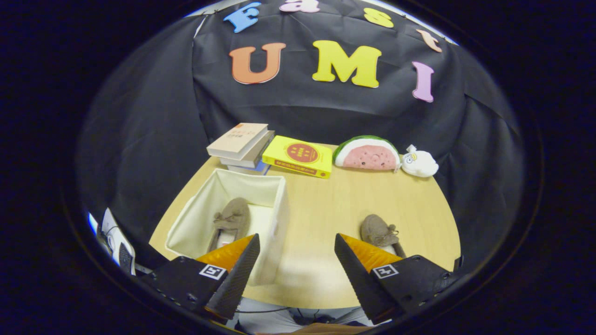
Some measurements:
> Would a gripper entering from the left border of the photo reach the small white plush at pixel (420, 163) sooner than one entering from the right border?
no
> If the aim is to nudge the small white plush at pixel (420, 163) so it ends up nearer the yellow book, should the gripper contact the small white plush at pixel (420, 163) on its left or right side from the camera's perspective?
right
